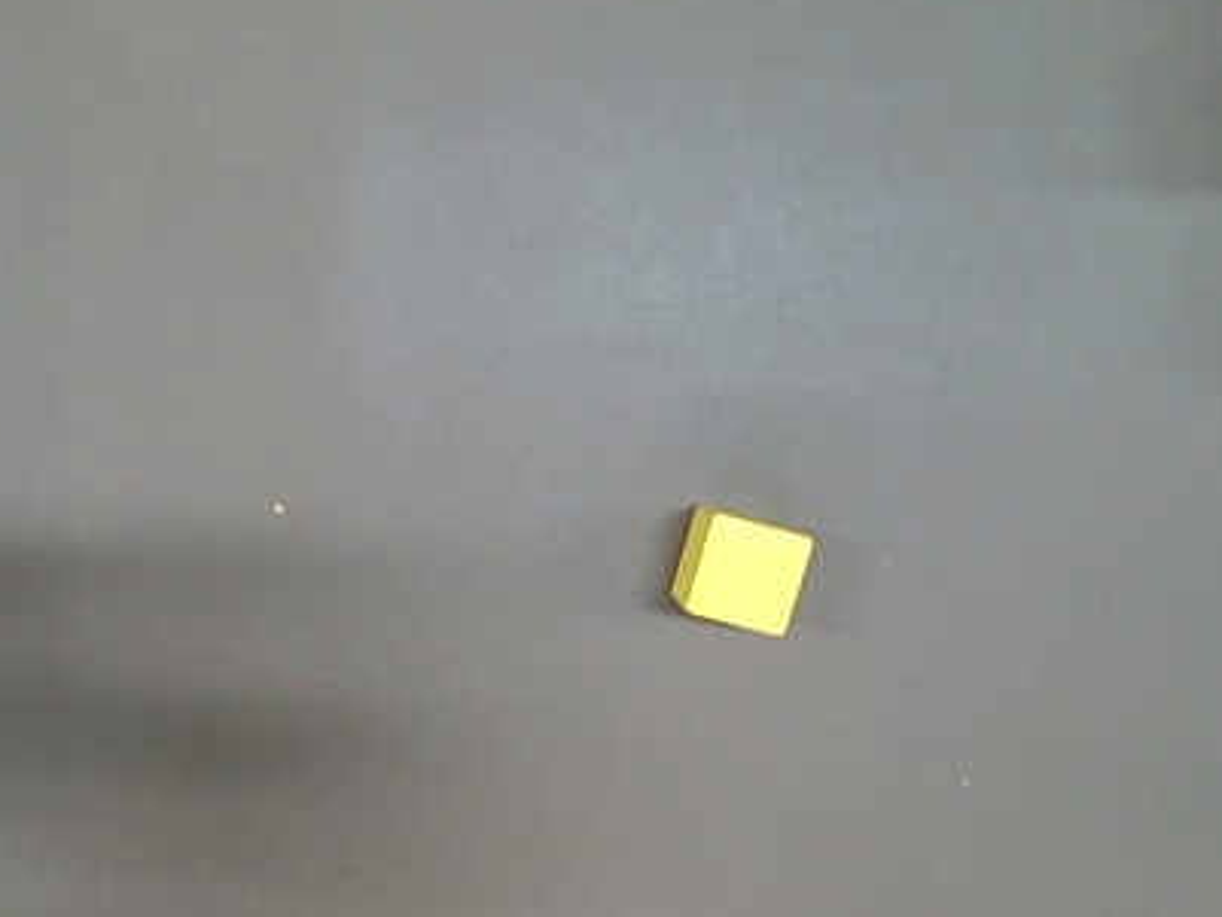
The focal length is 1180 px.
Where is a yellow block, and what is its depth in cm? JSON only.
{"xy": [745, 568], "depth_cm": 55.6}
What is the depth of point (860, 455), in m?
0.59
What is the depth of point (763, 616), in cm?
55.8
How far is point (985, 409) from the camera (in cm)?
58.7
